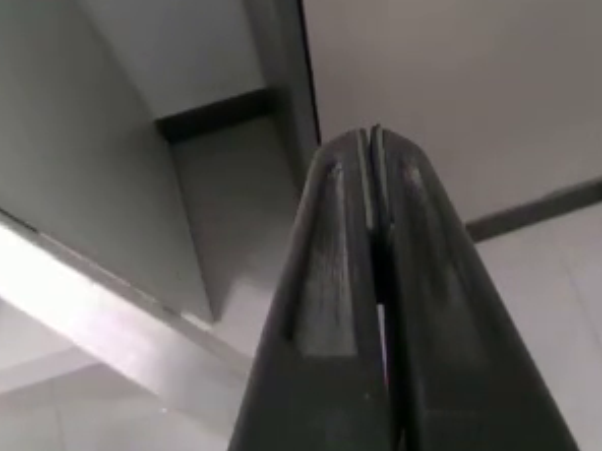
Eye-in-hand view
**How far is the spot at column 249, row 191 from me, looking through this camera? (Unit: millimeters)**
about 1039 mm

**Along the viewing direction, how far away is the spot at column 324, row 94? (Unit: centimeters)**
about 39.6 cm

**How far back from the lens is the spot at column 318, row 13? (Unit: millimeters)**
about 322 mm

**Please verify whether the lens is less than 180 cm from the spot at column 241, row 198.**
yes

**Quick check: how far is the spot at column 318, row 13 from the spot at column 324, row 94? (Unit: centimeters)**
about 7.9 cm

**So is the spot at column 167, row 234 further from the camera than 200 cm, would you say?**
no

